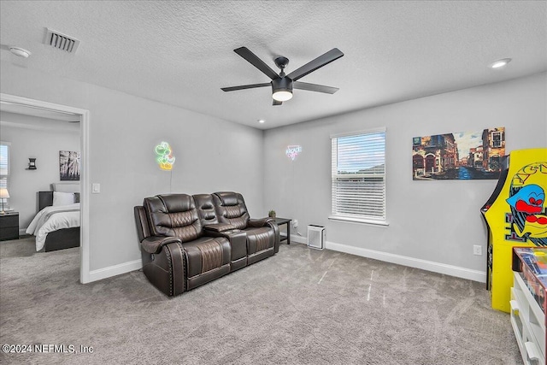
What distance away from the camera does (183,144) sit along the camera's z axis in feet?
13.5

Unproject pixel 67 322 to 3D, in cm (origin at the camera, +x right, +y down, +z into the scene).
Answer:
(-191, 130, 219)

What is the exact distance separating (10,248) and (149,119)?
12.6ft

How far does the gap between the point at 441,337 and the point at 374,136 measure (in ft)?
9.54

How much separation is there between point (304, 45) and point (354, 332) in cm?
258

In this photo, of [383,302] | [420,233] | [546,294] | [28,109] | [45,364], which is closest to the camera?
[546,294]

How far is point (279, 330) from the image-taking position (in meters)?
2.09

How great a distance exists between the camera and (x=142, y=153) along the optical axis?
359 cm

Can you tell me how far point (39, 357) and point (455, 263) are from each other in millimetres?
4481

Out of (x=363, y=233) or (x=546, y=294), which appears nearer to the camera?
(x=546, y=294)

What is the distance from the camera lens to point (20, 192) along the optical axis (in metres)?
5.47

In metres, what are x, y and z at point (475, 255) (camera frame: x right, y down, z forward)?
(2.63, 0.94, 3.07)

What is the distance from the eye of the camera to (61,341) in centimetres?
194

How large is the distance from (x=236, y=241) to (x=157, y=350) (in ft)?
5.36

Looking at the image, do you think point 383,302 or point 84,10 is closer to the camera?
point 84,10

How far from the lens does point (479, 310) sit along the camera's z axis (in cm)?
235

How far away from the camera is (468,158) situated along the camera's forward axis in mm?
3123

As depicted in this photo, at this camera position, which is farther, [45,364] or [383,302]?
[383,302]

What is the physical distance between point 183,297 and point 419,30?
346 cm

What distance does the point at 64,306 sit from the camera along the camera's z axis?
8.08ft

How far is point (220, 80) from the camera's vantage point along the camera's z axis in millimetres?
2920

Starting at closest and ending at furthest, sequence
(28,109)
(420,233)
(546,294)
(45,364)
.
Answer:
(546,294) < (45,364) < (420,233) < (28,109)

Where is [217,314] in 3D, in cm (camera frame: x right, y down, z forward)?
(-55, 130, 234)
